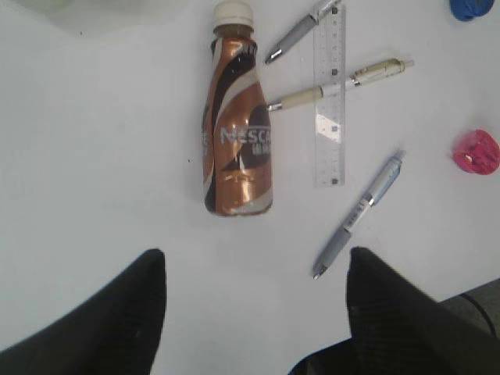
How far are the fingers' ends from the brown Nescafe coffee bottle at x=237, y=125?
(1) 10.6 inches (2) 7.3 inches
2
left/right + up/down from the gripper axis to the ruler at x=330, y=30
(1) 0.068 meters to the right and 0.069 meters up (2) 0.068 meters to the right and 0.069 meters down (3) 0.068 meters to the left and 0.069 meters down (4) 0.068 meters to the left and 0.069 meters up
1
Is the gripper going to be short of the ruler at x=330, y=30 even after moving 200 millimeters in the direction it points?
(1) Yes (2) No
1
